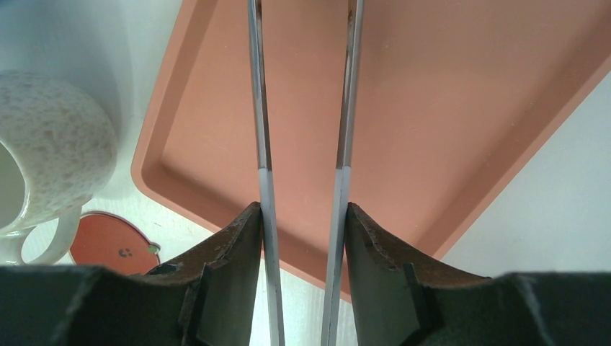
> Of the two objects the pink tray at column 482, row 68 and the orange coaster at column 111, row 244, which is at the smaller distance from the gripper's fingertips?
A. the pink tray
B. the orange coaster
A. the pink tray
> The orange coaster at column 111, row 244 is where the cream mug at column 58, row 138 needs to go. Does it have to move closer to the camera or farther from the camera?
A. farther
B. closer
A. farther
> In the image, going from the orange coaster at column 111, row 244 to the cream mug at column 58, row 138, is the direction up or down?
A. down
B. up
B. up
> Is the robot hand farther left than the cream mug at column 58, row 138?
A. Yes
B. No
B. No
